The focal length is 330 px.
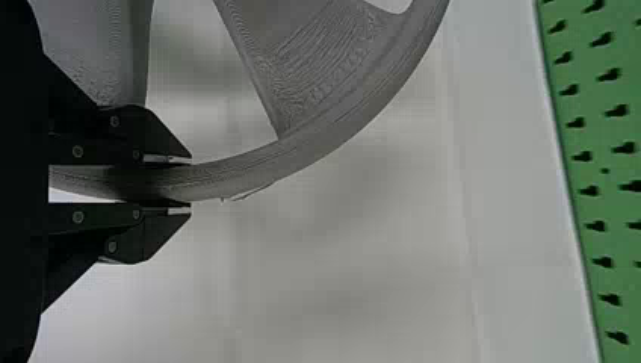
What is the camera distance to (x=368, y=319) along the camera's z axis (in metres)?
0.352

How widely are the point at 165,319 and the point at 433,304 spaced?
0.286 meters

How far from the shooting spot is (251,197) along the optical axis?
33.0cm

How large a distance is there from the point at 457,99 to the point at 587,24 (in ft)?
0.715

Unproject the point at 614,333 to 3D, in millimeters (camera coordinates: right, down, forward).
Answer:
(396, 202, 438)

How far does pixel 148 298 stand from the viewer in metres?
0.294

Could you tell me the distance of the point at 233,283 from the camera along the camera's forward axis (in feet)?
1.036

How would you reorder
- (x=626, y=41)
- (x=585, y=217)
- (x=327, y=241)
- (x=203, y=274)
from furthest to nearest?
(x=585, y=217) > (x=626, y=41) > (x=327, y=241) > (x=203, y=274)

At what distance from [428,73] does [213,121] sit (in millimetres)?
277

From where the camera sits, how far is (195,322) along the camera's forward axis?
0.303m

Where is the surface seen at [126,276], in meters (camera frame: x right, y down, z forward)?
(-0.175, 0.082, 0.290)

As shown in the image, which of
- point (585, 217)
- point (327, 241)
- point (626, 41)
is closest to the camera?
point (327, 241)

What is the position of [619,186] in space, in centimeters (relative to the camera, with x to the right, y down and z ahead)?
(39.1, 0.3, 42.5)

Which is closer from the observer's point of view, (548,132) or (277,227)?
(277,227)

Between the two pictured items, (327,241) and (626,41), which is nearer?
(327,241)

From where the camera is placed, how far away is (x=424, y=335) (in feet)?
1.220

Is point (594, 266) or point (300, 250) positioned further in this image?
point (594, 266)

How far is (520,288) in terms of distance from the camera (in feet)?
1.406

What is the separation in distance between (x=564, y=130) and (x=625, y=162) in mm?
90

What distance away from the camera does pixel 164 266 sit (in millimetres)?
299

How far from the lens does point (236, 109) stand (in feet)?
1.103

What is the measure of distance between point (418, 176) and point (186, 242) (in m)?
0.267

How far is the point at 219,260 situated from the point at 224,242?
0.018 metres
